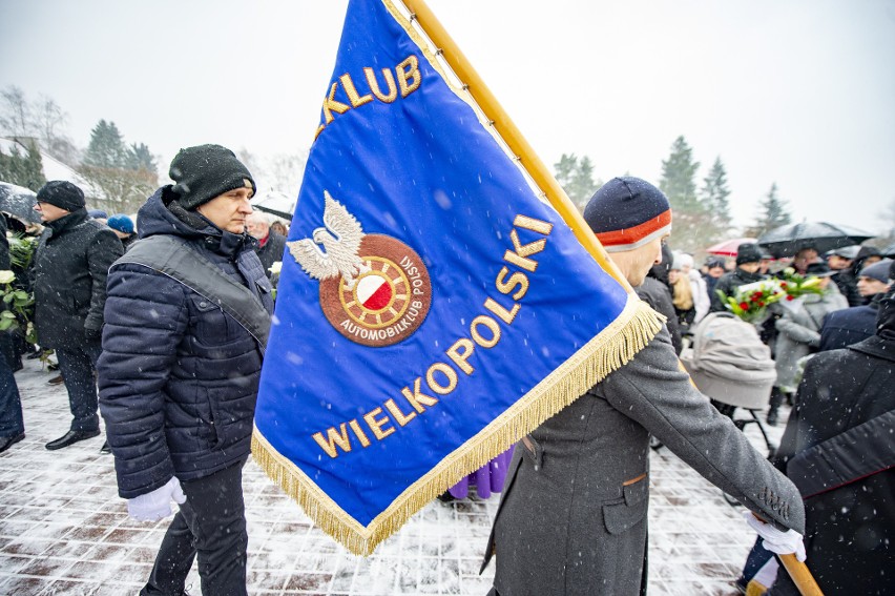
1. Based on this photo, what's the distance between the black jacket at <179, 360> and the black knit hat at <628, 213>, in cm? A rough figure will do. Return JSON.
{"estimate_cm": 127}
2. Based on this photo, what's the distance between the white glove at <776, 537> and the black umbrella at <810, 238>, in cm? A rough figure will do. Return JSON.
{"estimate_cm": 390}
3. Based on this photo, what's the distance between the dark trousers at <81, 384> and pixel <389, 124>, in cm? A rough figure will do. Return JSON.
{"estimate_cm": 293}
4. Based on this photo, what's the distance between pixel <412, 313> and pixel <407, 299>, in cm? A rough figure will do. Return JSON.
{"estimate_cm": 3}
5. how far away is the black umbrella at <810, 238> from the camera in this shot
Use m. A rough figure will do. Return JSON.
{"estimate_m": 4.01}
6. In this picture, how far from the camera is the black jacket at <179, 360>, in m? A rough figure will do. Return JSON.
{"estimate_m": 1.37}
